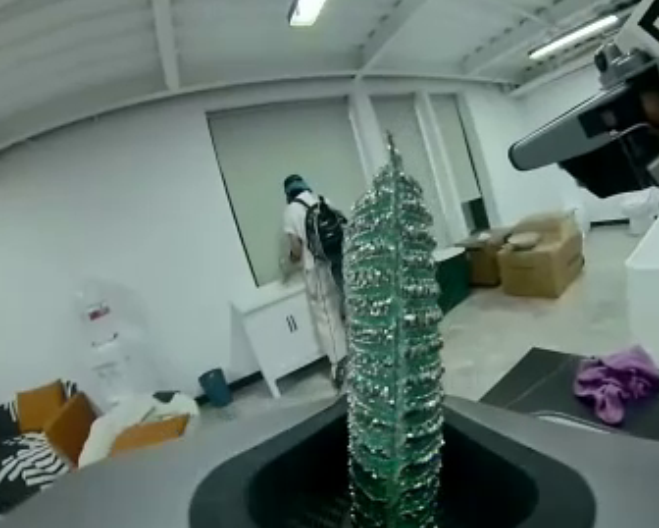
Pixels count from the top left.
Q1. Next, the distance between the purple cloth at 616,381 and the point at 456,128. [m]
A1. About 4.14 meters, straight-line.

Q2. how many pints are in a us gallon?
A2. 8 pints

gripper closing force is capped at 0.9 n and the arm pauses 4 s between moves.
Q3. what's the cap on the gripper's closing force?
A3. the closing force is capped at 0.9 n.

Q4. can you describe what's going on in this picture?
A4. a shiny green, ridged object stands upright in front of the camera in a white room, with a person wearing a backpack at a white cabinet, cardboard boxes and some cushions in the background.

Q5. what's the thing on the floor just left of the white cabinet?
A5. it's a small dark bluish bin.

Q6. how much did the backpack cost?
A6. can't tell from the photo

